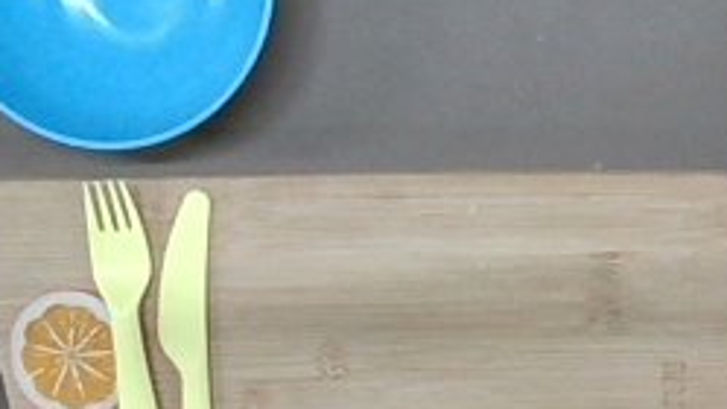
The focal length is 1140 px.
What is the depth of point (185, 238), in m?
0.491
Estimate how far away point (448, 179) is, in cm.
49.4
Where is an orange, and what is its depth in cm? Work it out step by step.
Pixel: (59, 337)
Edge pixels: (13, 353), (112, 353)
Size in pixels = 112 − 13 = 99 px
True size ≈ 4.4 cm
Depth = focal length × true size / size in pixels = 1140 × 4.4 / 99 = 50.7 cm
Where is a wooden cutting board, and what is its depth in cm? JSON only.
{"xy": [474, 366], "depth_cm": 50.5}
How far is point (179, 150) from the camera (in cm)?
50.0
